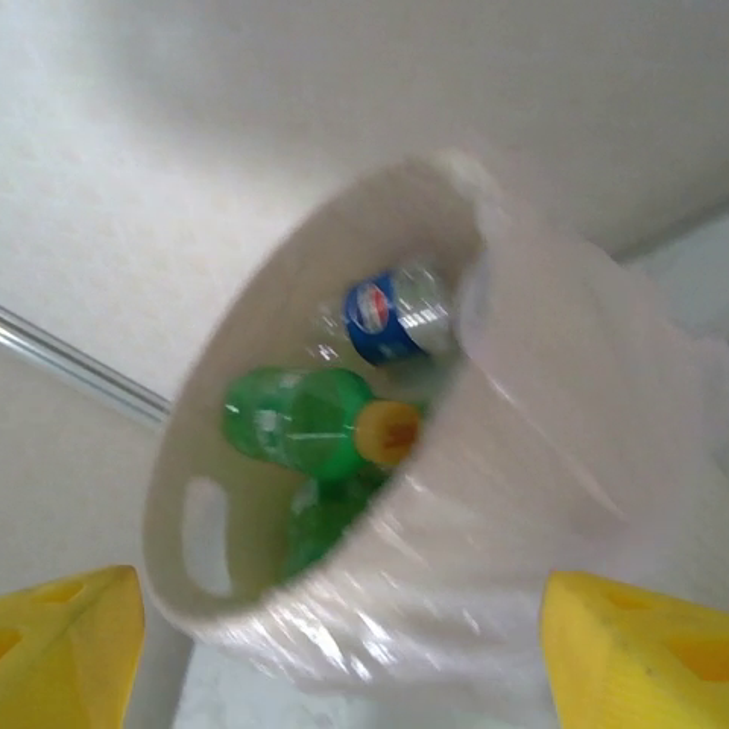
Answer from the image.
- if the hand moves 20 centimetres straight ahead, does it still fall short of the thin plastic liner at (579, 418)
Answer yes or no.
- no
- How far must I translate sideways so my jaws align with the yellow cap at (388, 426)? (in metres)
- Should be 0.021 metres to the right.
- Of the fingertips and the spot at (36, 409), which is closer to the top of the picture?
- The spot at (36, 409) is nearer the top of the picture than the fingertips.
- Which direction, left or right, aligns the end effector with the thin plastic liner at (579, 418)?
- right
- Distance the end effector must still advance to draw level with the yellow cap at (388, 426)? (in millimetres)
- 181 millimetres more.
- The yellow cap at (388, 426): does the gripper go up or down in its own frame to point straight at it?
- In the gripper's frame, the vertical direction toward the yellow cap at (388, 426) is down.
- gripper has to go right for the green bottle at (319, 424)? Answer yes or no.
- no
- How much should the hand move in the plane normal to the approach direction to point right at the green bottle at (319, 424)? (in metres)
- Aligning the claw with the green bottle at (319, 424) in the tool frame takes 0.013 metres to the left and 0.084 metres down.
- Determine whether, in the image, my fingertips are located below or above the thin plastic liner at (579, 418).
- The fingertips appear below the thin plastic liner at (579, 418) in the image.
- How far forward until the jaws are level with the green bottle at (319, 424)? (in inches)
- Roughly 7.9 inches.
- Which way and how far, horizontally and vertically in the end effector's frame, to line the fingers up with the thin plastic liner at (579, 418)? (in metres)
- It's 0.074 metres to the right and 0.020 metres down.
